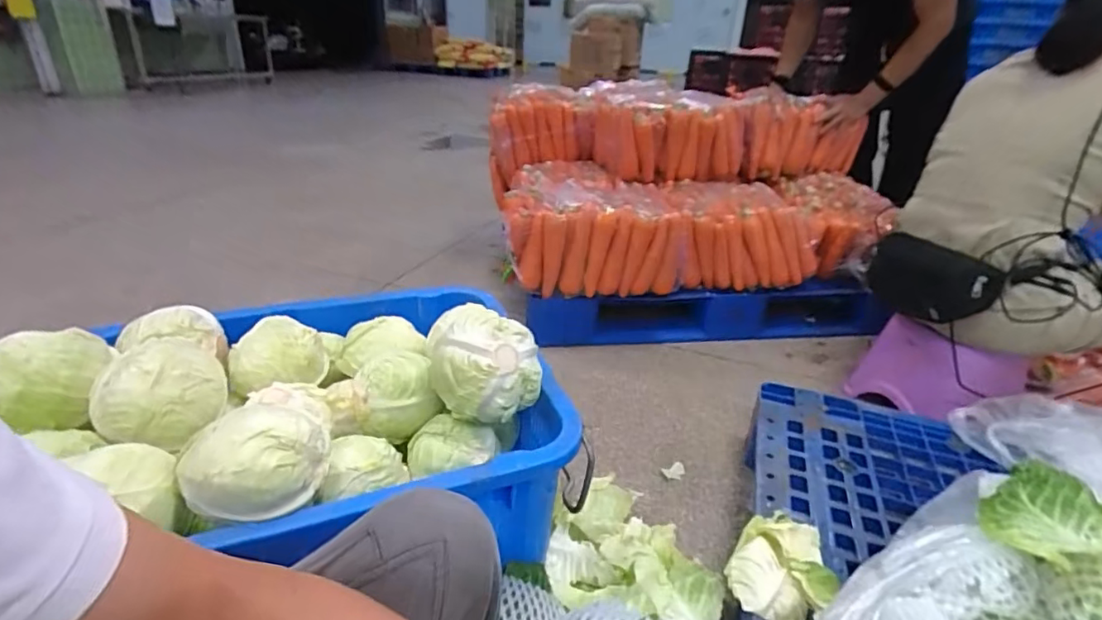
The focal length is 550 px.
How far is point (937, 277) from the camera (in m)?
1.145
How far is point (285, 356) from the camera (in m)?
0.718
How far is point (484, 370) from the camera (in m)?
0.633
